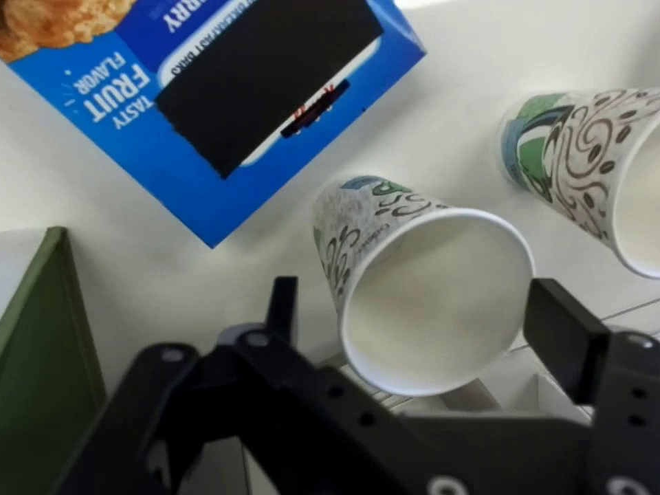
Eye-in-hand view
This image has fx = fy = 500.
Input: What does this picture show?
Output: It shows your black gripper around a patterned paper cup, with another cup and a blue food box nearby on a white surface.
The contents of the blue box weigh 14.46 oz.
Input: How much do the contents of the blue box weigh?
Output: 14.46 oz
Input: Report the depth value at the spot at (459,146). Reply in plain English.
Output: The depth of the spot at (459,146) is 0.309 meters.
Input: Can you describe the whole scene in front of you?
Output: Two paper cups with printed designs are on a white surface, and one of them sits between the black jaws of your gripper. A blue box with parts blacked out lies at the upper left. Something green with a flat side is at the left edge.
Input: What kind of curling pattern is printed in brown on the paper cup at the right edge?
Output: Swirls
